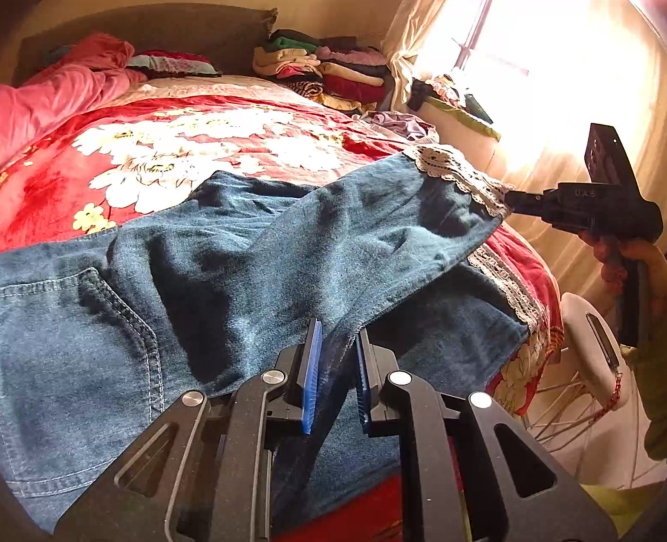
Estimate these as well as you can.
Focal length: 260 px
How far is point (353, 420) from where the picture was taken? About 11.1cm from the camera.
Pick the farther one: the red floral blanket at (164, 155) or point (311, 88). Farther: point (311, 88)
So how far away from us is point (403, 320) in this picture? About 16.2cm from the camera.
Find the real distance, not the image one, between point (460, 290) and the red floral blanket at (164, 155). I get 32.2cm.
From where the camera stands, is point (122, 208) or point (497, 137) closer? Point (122, 208) sits closer.
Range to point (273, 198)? Roughly 20.4cm.
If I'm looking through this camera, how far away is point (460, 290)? Roughly 20.2cm from the viewpoint.
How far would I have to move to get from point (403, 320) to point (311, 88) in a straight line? ~169.2cm
